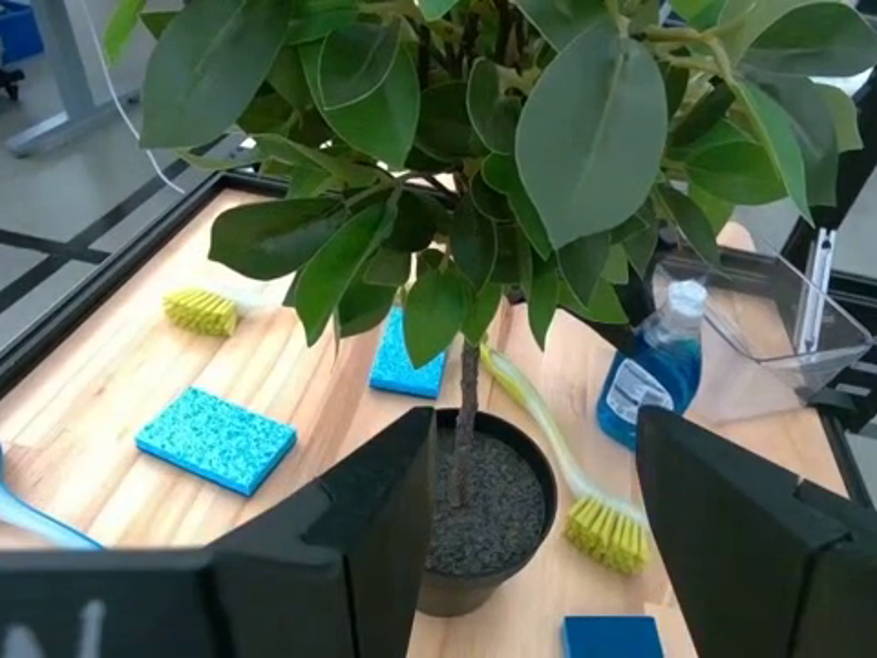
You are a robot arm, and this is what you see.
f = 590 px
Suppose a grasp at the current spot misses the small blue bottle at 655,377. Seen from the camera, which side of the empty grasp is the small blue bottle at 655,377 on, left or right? right
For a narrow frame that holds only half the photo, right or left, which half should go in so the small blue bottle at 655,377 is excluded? left
